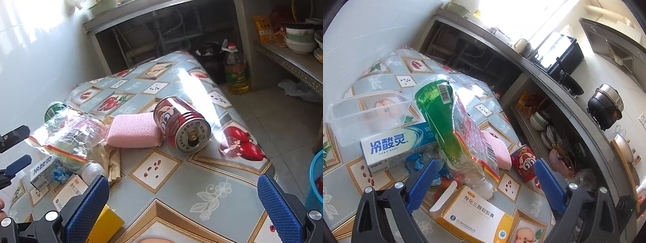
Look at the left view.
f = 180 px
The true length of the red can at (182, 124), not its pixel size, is 0.103 meters.
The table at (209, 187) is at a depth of 0.231 meters.
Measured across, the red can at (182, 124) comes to 0.059 meters.
